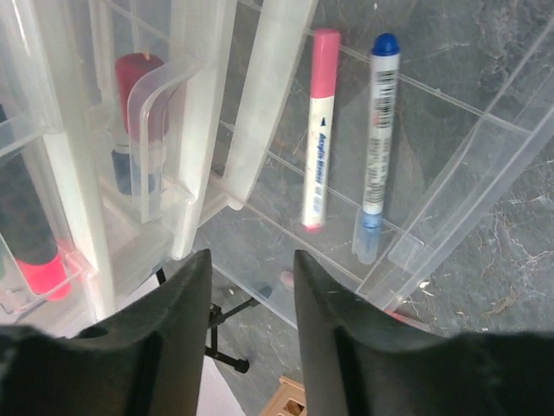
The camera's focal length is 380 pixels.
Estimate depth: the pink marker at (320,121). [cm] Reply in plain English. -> The range from the camera to the pink marker at (320,121) is 19.7 centimetres.
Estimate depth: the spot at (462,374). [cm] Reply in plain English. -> The range from the camera to the spot at (462,374) is 3.4 centimetres.
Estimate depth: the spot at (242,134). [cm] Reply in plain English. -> The range from the camera to the spot at (242,134) is 26.4 centimetres.
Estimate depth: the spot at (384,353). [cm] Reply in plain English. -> The range from the camera to the spot at (384,353) is 4.4 centimetres.
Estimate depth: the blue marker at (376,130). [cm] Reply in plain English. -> The range from the camera to the blue marker at (376,130) is 19.3 centimetres.
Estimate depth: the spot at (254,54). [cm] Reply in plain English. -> The range from the camera to the spot at (254,54) is 22.2 centimetres.
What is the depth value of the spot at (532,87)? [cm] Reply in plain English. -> The photo places the spot at (532,87) at a depth of 15.2 centimetres.
